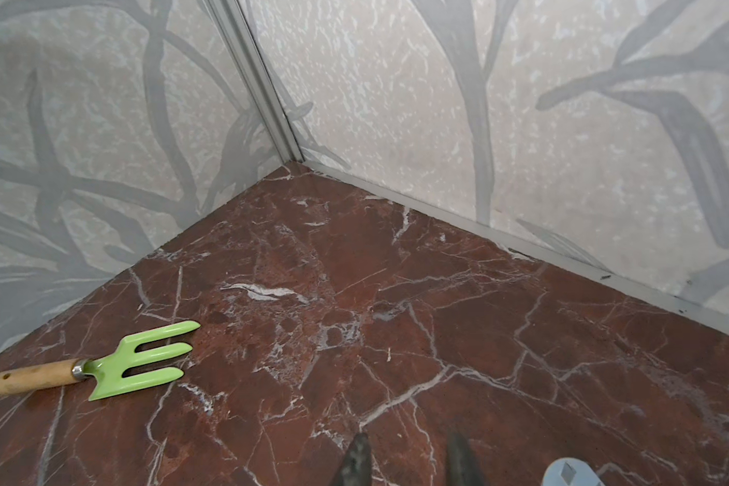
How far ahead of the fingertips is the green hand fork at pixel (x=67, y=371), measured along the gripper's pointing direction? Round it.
19 cm

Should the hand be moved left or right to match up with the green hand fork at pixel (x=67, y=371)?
Left

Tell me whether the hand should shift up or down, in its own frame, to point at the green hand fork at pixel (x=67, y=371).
Down

